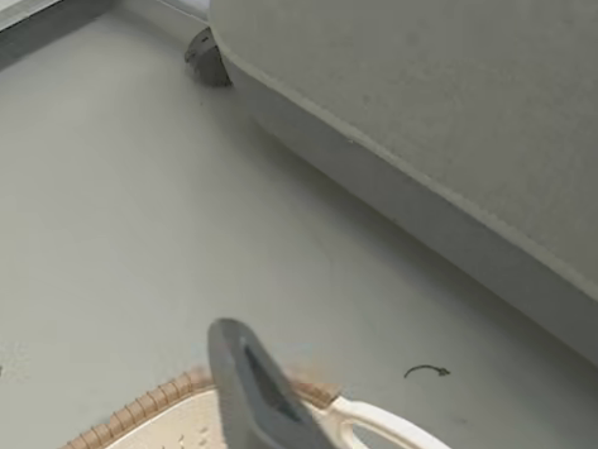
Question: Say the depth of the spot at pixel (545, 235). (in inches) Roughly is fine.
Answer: roughly 17 inches

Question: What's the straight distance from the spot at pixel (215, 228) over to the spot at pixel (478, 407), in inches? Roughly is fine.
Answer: roughly 10 inches

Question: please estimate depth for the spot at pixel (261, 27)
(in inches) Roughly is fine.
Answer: roughly 19 inches

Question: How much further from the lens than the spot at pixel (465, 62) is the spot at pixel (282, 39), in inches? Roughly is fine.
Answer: roughly 3 inches

